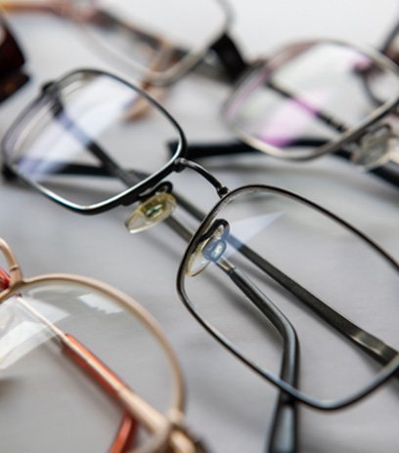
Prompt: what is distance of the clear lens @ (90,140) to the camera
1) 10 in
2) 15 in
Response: 1

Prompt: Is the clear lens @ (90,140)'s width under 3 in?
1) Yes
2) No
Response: 1

